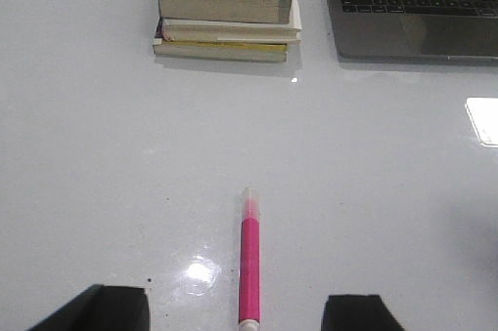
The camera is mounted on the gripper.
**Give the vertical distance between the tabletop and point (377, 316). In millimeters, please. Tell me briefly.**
It's 236 millimeters up.

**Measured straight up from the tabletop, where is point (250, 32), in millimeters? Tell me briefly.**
Its height is 31 millimeters.

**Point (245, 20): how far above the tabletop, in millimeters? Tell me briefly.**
Its height is 43 millimeters.

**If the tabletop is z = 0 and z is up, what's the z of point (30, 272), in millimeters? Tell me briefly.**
Its height is 0 millimeters.

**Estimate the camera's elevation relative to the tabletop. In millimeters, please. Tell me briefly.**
The camera is at 330 millimeters.

